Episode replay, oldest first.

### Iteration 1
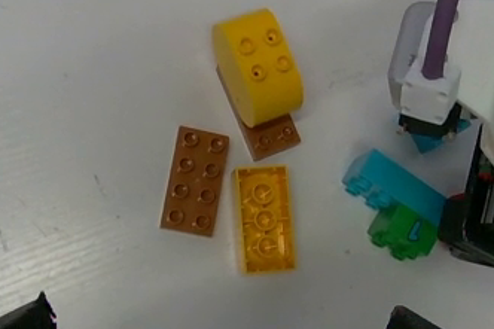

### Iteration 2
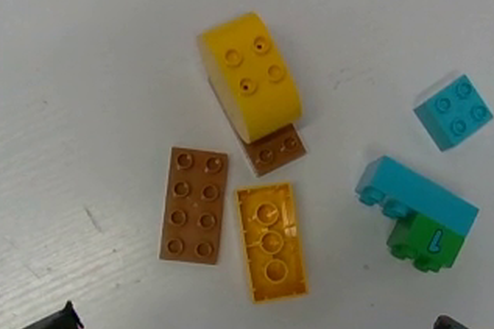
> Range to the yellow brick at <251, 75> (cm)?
31.0 centimetres.
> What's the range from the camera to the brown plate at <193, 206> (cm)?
34.3 centimetres.
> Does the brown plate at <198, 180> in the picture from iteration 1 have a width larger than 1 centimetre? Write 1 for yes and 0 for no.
1
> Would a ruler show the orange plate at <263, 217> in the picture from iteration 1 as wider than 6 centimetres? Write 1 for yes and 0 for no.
0
